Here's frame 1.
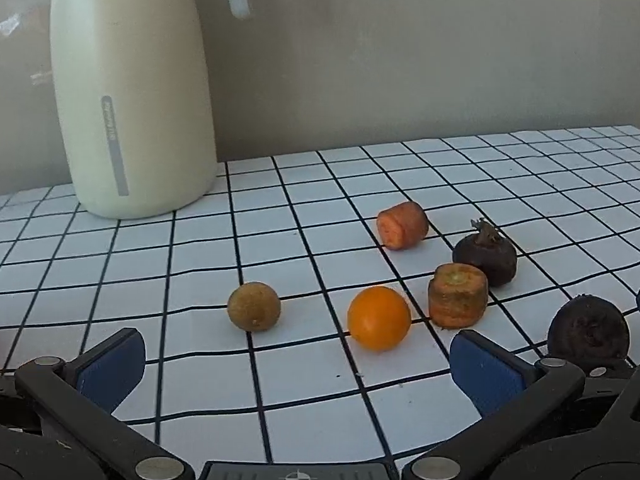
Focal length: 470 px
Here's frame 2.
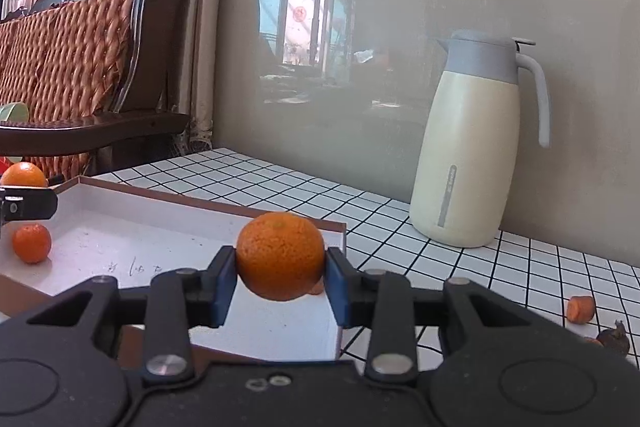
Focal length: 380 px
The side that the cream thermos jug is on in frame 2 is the right.
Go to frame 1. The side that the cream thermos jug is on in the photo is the left.
